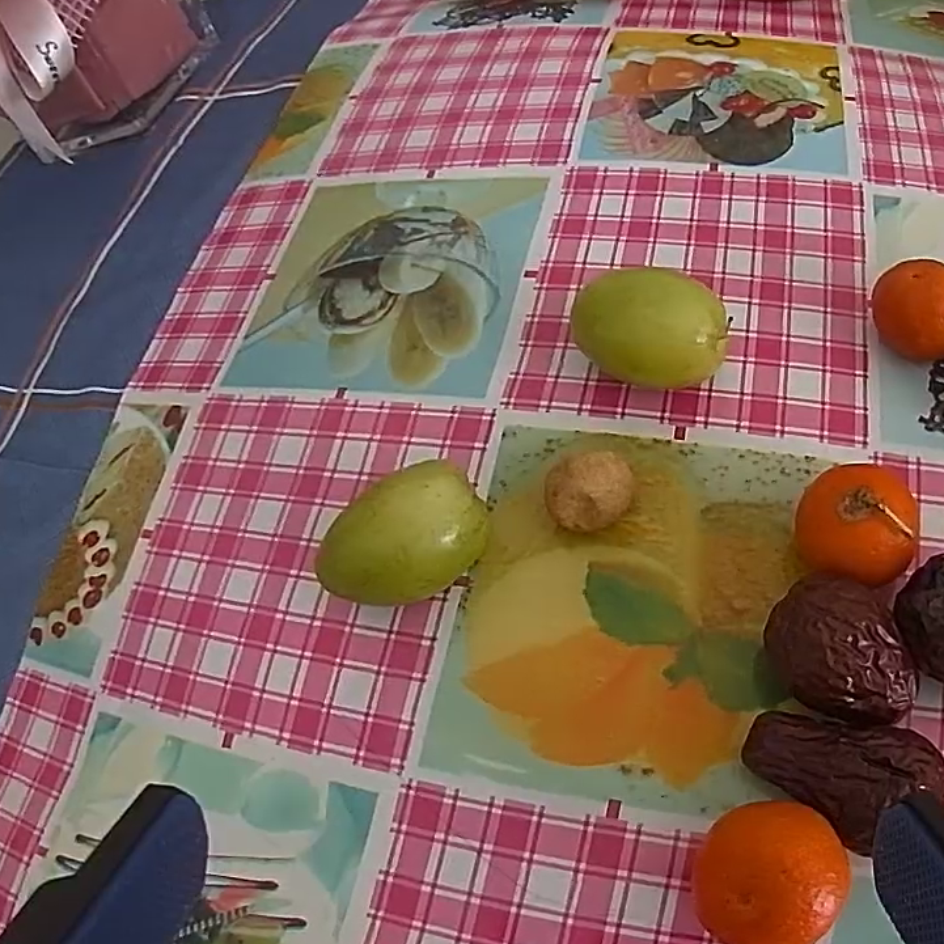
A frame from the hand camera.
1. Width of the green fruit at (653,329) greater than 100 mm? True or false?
false
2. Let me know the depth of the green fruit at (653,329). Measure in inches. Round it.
9 in
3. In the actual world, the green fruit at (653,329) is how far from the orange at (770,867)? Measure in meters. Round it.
0.16 m
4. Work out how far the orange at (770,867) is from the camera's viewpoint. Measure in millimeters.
170 mm
